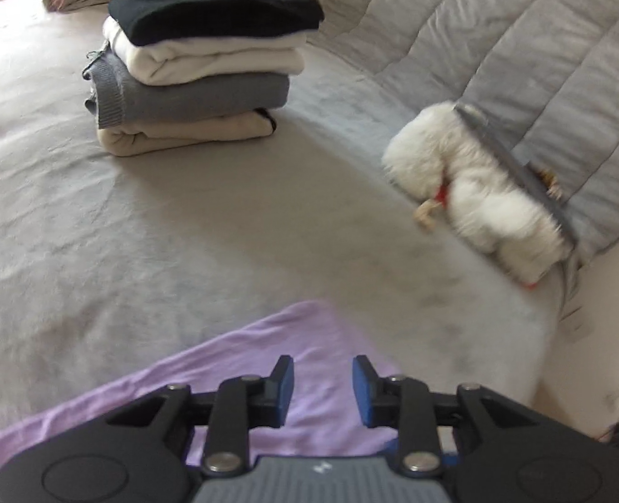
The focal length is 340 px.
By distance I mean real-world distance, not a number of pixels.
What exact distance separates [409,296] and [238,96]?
25.2 cm

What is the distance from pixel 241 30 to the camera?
0.802 feet

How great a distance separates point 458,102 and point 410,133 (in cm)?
21.2

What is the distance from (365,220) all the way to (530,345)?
0.814ft

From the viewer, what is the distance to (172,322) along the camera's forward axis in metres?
0.210

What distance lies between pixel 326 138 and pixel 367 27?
0.398 m

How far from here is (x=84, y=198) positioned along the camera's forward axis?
9.62 inches

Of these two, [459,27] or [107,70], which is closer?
[107,70]

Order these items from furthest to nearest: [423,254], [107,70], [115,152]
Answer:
[423,254]
[115,152]
[107,70]

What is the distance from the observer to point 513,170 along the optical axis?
0.386 metres

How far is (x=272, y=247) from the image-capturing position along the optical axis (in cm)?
28.3

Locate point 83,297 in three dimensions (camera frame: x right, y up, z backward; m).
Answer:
(-0.156, -0.028, -0.195)

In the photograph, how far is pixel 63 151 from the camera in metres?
0.265

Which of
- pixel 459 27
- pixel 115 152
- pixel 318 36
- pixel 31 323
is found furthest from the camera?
pixel 318 36

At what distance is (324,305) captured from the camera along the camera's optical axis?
260mm

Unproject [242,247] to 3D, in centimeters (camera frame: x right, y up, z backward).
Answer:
(-5.4, 0.4, -27.2)

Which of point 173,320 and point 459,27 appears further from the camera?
point 459,27

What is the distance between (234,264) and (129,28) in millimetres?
212

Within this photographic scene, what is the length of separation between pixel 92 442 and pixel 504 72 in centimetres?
67.7

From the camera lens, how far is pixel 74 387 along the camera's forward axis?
15.8 centimetres

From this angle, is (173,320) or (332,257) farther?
(332,257)

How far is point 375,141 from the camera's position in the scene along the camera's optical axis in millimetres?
463

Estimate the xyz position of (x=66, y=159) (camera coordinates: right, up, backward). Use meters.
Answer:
(-0.237, 0.096, -0.261)
